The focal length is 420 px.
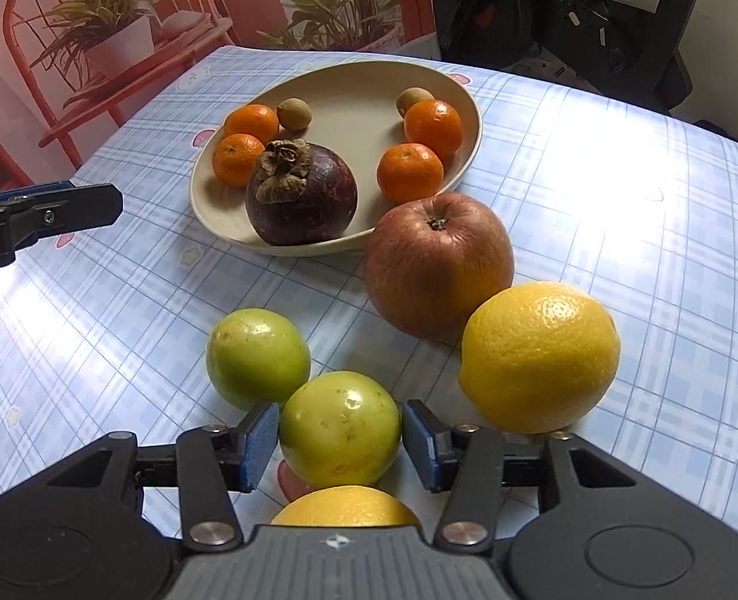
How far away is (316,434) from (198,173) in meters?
0.218

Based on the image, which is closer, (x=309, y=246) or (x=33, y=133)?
(x=309, y=246)

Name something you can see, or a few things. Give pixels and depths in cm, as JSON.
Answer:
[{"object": "apple", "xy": [437, 263], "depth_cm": 15.5}, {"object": "lemon", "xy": [538, 356], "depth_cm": 12.7}]

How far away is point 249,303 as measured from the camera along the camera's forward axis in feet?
0.755

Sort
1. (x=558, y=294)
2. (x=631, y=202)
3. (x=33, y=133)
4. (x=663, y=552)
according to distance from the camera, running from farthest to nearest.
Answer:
(x=33, y=133)
(x=631, y=202)
(x=558, y=294)
(x=663, y=552)

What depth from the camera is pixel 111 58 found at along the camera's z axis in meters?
0.614

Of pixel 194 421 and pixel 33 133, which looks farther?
pixel 33 133

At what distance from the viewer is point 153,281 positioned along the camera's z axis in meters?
0.258

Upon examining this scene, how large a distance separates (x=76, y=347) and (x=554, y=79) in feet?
4.045

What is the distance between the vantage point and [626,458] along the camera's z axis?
14.5cm

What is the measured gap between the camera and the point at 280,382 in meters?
0.167

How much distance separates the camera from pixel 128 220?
0.303m

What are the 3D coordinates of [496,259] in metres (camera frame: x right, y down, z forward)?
(0.050, -0.016, 0.161)

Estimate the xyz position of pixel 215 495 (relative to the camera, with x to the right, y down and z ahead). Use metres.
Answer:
(-0.026, 0.034, 0.065)

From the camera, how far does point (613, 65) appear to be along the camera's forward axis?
682 mm

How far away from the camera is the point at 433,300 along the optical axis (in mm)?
160

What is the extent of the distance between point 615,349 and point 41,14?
0.916 metres

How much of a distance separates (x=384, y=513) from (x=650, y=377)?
0.438 ft
